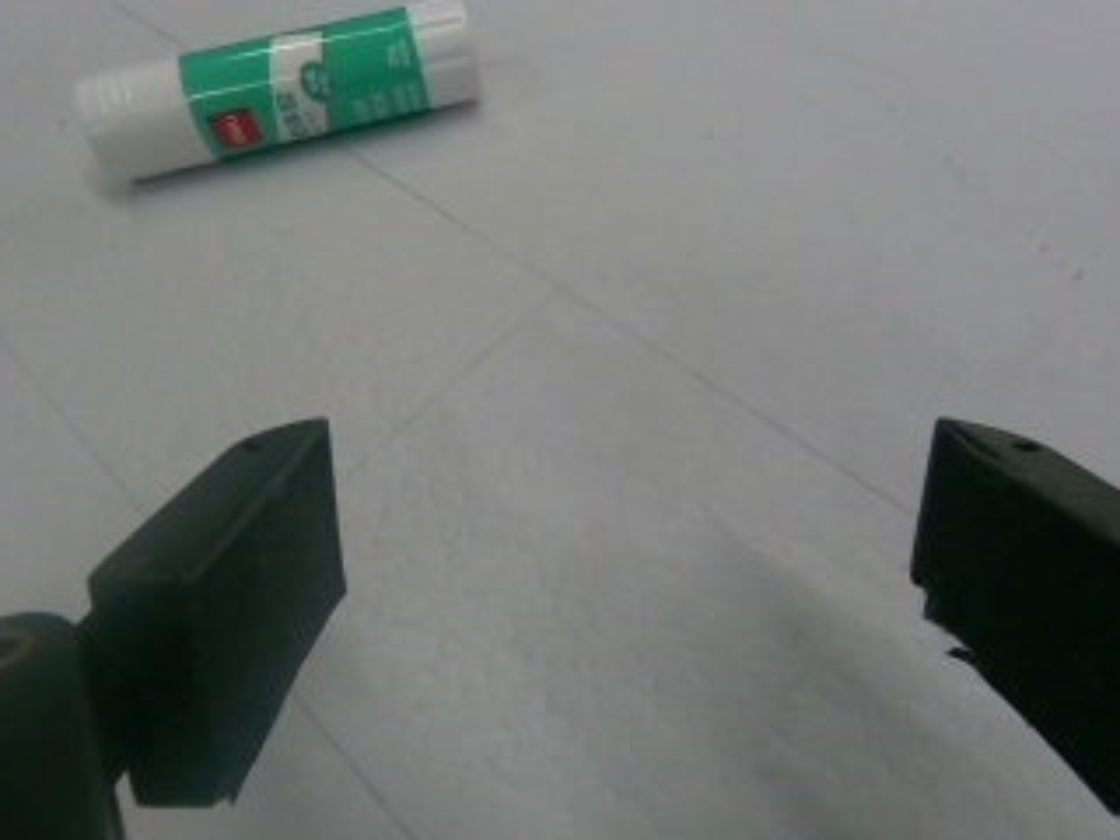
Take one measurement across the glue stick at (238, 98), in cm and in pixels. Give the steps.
Actual span ≈ 9.5 cm
Edge pixels: (86, 133), (471, 46)
Span in pixels = √((471 - 86)² + (133 - 46)²) = 395 px
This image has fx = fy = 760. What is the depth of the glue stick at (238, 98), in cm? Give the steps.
Depth = focal length × actual span / span in pixels = 760 × 9.5 / 395 = 18.3 cm
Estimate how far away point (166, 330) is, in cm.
17.0
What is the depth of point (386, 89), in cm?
18.9
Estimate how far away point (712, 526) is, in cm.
13.6
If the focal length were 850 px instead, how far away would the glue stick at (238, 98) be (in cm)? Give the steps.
Depth = focal length × actual span / span in pixels = 850 × 9.5 / 395 = 20.4 cm
